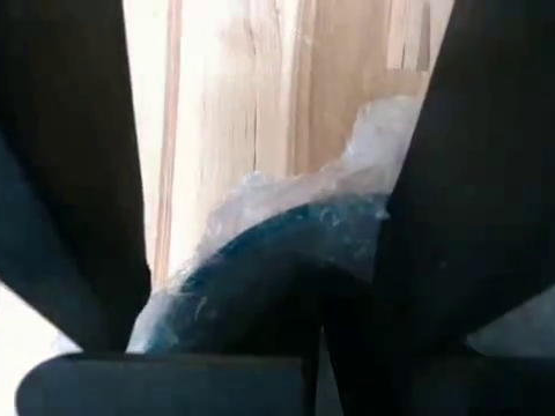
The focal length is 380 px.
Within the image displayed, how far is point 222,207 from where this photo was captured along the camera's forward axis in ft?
0.47

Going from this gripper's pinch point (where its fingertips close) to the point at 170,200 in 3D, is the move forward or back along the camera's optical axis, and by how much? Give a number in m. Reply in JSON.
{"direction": "forward", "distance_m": 0.035}

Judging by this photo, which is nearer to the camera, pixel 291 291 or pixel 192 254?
pixel 291 291

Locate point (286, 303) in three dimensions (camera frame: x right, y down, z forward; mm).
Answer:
(2, 19, 77)

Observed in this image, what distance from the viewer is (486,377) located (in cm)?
3.4

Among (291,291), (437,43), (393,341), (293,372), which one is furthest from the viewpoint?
(437,43)

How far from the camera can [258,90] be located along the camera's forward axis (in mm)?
137

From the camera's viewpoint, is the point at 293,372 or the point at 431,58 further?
the point at 431,58

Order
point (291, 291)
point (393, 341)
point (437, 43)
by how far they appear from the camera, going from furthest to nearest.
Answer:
point (437, 43)
point (291, 291)
point (393, 341)

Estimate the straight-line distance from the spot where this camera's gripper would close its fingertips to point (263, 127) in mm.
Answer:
60

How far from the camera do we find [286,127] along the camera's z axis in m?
0.14

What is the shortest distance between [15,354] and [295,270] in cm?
14.0

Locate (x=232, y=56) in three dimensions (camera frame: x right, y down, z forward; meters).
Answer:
(-0.016, -0.055, 0.136)

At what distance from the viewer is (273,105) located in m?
0.14

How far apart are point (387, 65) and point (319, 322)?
10.1cm

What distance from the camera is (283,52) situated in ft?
0.44

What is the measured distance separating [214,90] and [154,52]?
2.6 cm

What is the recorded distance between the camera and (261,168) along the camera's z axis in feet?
0.46

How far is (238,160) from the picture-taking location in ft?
0.46

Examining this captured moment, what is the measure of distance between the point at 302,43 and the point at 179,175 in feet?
0.21

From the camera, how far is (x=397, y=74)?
0.438 ft

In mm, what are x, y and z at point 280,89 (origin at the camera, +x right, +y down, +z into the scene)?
(1, -43, 136)

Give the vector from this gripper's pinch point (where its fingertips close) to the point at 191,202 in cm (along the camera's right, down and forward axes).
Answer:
(-4.5, -2.1, 3.4)

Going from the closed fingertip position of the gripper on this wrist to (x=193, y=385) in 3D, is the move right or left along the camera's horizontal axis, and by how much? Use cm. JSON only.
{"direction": "left", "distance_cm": 2.0}

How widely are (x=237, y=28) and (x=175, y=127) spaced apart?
0.04 metres
